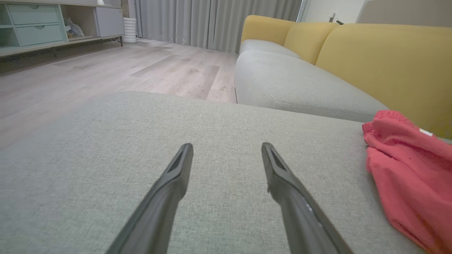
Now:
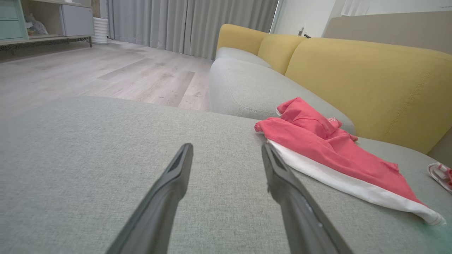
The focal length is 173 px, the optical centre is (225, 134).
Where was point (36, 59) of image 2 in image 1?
[75, 60]
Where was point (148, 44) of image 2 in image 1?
[173, 41]
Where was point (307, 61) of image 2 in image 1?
[340, 50]
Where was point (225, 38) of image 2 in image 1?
[250, 30]
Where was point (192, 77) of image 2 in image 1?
[217, 71]
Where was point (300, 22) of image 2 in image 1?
[331, 8]
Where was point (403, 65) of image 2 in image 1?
out of view
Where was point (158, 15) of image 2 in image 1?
[182, 11]
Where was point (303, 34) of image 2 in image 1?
[335, 21]
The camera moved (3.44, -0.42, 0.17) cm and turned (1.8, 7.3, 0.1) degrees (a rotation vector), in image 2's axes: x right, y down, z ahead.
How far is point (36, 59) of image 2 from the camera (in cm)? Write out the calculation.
Same point in image 1: (75, 60)
Lens distortion: too large to triangulate
Estimated depth ≈ 148.0 cm
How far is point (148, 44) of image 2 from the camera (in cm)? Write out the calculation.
Same point in image 1: (173, 41)
Lens distortion: small
Without the rotation = (173, 41) rotated by (-1.8, -7.3, -0.1) degrees = (149, 44)
Parallax in x = 149 − 148 = 1 px, too small to triangulate
Estimated depth ≈ 329.4 cm
